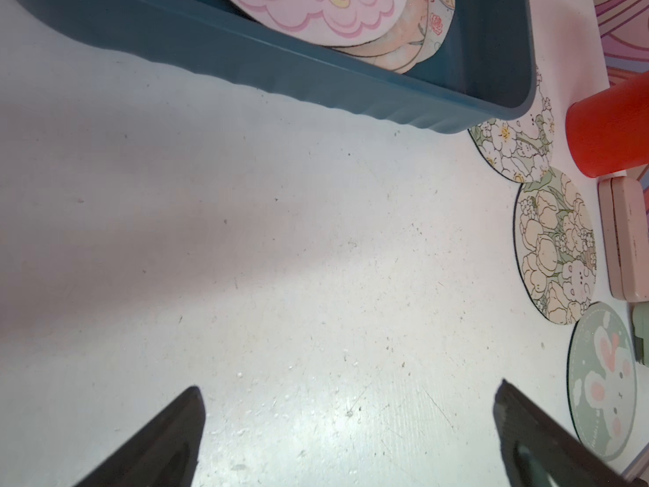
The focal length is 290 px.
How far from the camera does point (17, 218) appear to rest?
15.2 cm

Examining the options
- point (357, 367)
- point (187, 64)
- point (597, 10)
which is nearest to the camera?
point (187, 64)

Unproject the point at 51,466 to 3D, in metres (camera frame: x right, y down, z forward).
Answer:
(-0.126, 0.097, 0.150)

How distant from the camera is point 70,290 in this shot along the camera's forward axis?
158mm

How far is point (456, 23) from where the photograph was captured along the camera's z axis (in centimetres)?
28.9

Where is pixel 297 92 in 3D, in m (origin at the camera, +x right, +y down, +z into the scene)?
(-0.017, -0.095, 0.196)

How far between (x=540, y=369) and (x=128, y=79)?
0.428 metres

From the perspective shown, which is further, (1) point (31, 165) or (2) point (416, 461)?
(2) point (416, 461)

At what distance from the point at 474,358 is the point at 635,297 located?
0.294m

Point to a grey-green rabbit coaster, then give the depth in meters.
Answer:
(601, 384), 0.349 meters

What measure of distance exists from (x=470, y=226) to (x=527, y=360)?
0.148m

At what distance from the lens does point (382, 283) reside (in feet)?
0.765

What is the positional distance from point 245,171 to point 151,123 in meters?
0.057

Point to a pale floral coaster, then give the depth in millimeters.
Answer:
(554, 247), 336 millimeters

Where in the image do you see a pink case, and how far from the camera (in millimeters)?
(624, 237), 372 millimeters

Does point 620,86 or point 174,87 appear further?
point 620,86

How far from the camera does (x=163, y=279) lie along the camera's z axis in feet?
0.572

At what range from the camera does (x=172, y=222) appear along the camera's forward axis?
0.586ft

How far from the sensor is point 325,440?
7.98 inches

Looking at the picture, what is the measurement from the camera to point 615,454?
1.138 ft
